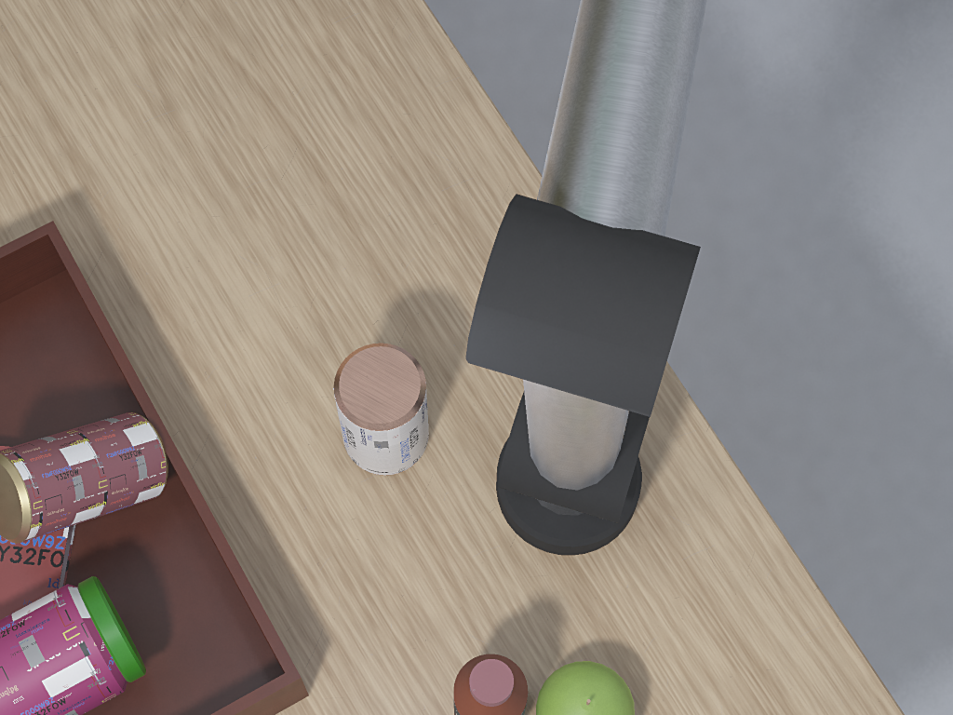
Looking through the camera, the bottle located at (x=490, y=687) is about 4 feet away.
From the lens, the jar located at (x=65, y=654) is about 4 feet away.
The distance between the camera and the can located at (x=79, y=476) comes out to 4 feet.
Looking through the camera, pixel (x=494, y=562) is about 5 feet away.
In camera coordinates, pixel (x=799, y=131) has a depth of 8 feet.
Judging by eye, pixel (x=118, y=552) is 5 feet from the camera.
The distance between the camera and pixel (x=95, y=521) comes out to 5 feet.
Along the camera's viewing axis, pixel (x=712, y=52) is 8 feet out.
